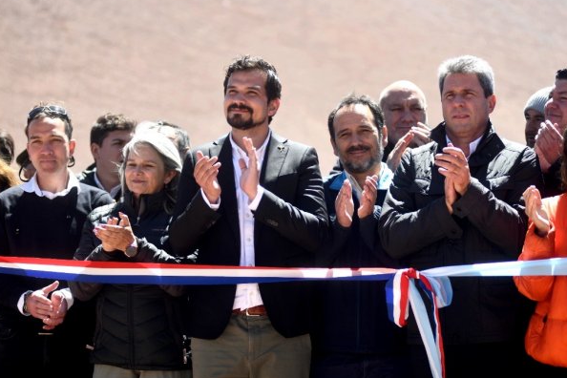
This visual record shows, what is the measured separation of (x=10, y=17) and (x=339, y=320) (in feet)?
104

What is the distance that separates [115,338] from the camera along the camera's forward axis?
4.46m

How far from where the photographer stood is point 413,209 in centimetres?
435

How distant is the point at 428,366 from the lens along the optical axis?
164 inches

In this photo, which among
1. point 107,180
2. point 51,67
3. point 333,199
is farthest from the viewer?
point 51,67

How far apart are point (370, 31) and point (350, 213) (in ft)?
120

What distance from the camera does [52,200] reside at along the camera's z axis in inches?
201

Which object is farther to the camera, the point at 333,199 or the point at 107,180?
the point at 107,180

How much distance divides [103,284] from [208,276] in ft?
2.32

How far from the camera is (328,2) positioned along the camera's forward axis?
41.2m

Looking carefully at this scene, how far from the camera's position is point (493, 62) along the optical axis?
130ft

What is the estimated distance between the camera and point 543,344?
3812 millimetres

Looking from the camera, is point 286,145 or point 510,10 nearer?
point 286,145

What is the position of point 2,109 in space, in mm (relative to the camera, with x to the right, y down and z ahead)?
(-9488, -2690, 29211)

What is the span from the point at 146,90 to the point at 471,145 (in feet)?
94.4

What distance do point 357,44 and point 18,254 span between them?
1384 inches

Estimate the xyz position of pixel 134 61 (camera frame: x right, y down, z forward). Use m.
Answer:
(-5.85, -4.99, 33.78)

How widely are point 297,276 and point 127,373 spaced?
105 cm

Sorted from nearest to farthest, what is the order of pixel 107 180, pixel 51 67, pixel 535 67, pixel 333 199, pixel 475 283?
pixel 475 283 < pixel 333 199 < pixel 107 180 < pixel 51 67 < pixel 535 67

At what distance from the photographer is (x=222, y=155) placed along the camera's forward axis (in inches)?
180

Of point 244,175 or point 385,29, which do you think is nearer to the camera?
point 244,175

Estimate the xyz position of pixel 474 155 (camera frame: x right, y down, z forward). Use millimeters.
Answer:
(986, -175, 4408)

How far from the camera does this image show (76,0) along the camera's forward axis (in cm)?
3547
